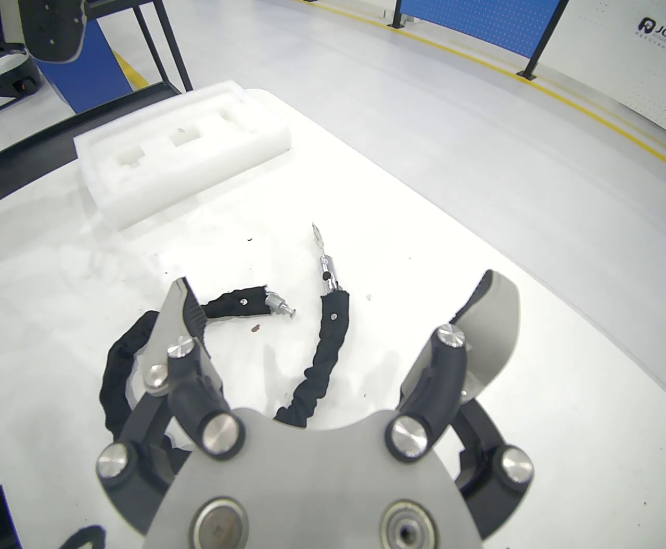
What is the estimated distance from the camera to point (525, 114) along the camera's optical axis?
5.064 ft

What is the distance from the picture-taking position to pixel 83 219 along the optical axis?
0.355 metres

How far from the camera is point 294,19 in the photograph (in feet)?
7.991

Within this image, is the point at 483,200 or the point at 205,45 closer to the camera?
the point at 483,200

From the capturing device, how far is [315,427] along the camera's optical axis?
0.232 metres

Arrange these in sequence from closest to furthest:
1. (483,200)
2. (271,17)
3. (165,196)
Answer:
(165,196), (483,200), (271,17)

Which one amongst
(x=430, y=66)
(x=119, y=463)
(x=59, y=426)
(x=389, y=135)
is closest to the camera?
(x=119, y=463)

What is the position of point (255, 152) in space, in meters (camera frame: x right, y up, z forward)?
(-0.109, 0.186, 0.394)

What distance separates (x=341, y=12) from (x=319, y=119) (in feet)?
7.137

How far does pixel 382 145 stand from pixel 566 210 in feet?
3.290

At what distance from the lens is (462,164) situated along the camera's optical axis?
131.1 centimetres

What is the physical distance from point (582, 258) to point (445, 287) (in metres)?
1.241

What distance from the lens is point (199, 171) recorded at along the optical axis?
14.09 inches

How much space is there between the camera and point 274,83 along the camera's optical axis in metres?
1.749

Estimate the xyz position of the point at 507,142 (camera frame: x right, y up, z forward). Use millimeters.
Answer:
(1101, 753, 1399)

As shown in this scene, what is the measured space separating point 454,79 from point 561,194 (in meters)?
1.223

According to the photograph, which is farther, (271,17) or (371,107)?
(271,17)

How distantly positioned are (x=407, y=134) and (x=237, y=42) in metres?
1.937

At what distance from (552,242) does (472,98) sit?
121.6 centimetres

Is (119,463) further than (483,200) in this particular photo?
No

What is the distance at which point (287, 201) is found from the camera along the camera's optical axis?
0.371m

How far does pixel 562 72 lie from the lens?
161.5cm

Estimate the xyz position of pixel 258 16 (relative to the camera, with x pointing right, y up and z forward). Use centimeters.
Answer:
(-69.1, 273.4, 250.2)
